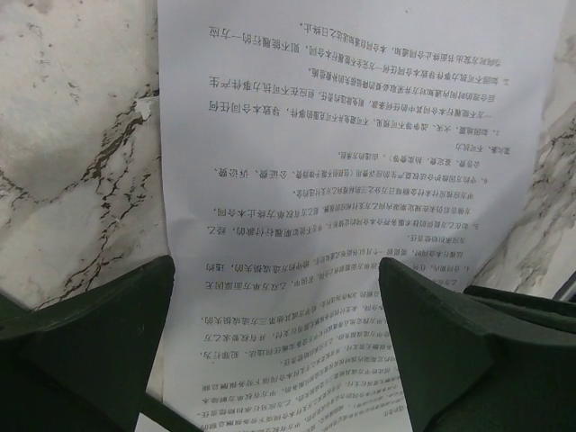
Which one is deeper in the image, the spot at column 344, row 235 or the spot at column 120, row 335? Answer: The spot at column 344, row 235.
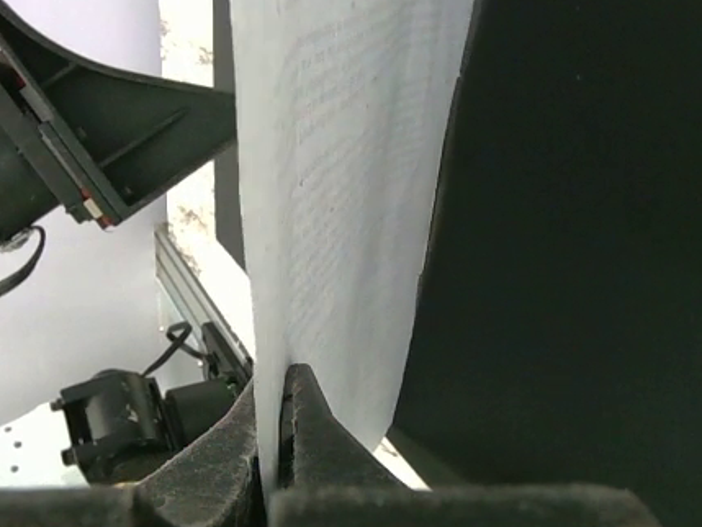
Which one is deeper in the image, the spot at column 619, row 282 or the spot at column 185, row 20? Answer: The spot at column 185, row 20.
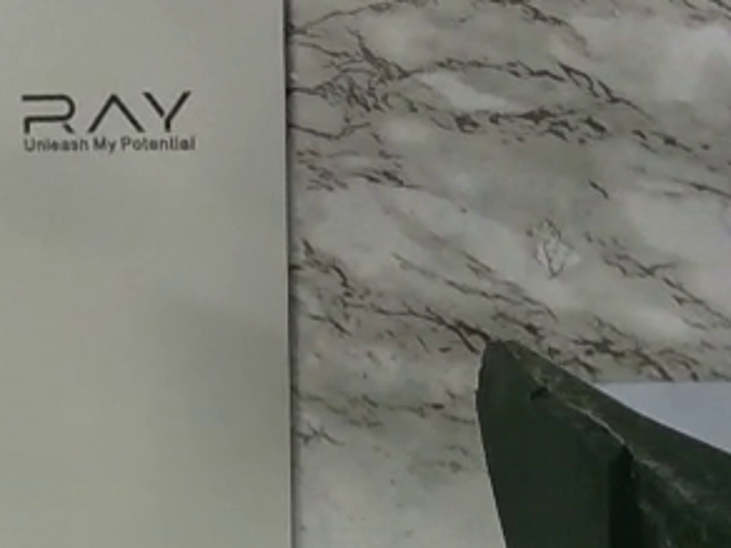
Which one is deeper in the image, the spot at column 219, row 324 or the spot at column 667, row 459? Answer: The spot at column 219, row 324.
